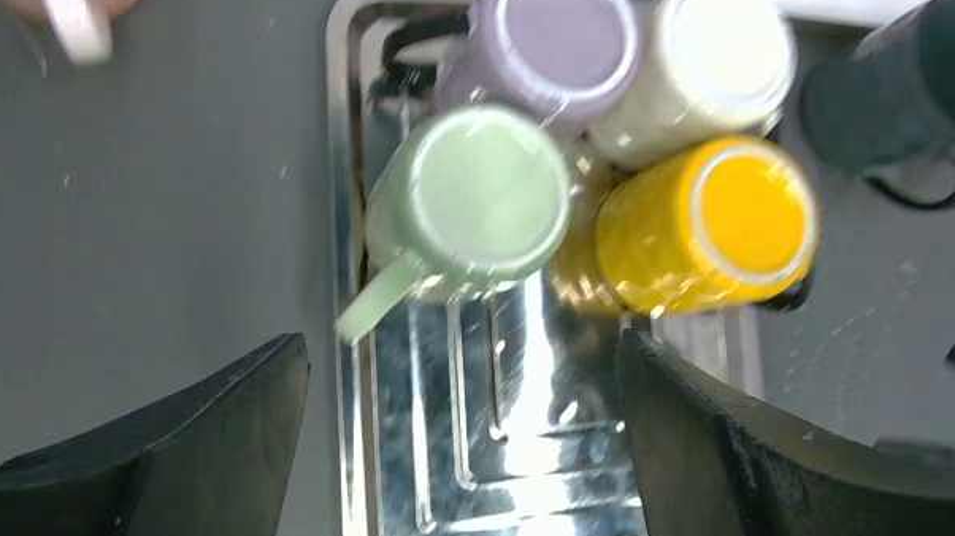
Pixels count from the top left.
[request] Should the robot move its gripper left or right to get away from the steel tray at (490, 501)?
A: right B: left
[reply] B: left
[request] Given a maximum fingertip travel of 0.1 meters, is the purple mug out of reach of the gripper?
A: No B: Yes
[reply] B: Yes
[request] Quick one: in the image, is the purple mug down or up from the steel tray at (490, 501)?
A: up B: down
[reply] A: up
